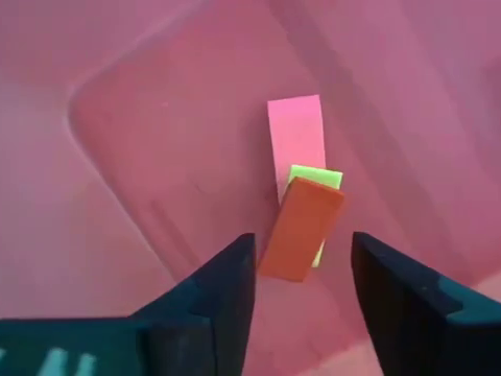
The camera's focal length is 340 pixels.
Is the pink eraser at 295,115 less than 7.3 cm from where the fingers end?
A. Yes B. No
A.

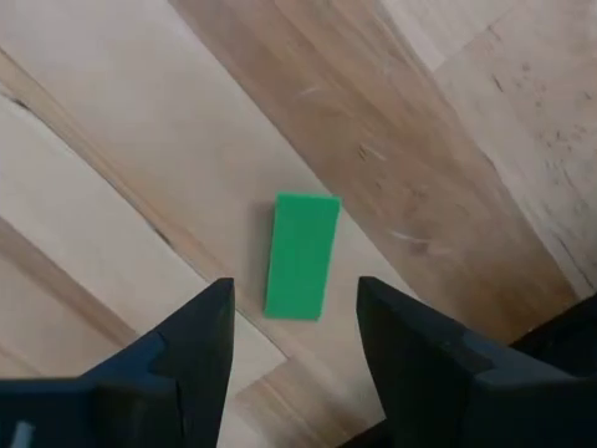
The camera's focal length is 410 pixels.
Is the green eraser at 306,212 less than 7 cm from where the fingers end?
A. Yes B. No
A.

